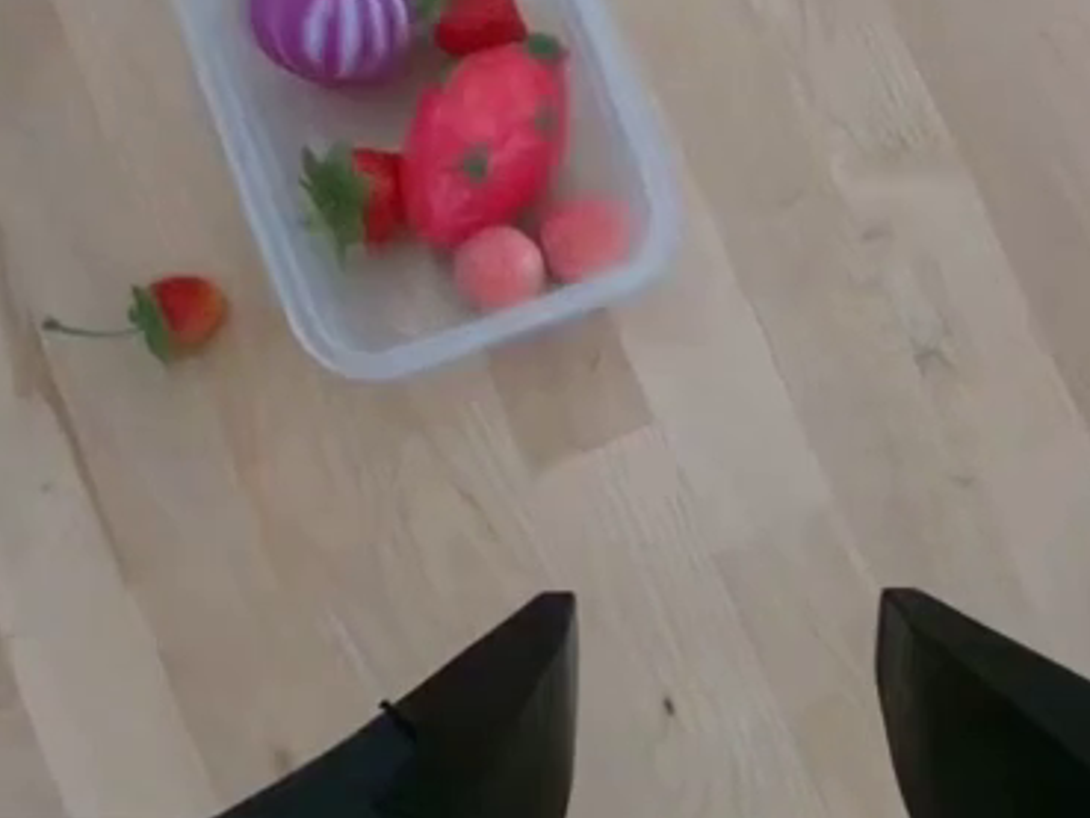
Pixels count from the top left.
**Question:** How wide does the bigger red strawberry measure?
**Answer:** About 4.5 centimetres across.

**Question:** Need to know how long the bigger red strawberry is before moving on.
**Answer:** Looks like 6.6 centimetres.

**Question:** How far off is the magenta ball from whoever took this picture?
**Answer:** 29.5 centimetres.

